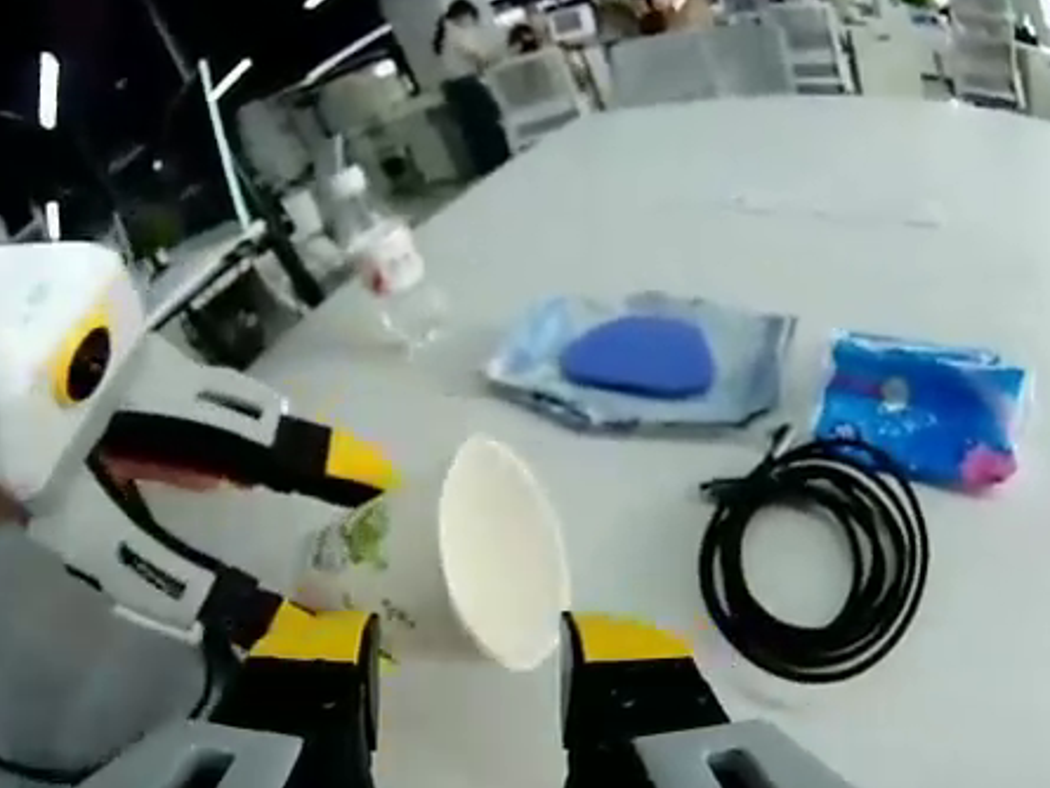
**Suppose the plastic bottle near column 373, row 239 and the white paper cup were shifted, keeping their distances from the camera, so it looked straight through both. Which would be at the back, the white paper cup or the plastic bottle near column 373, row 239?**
The plastic bottle

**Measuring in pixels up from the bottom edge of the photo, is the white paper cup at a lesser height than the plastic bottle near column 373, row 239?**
Yes

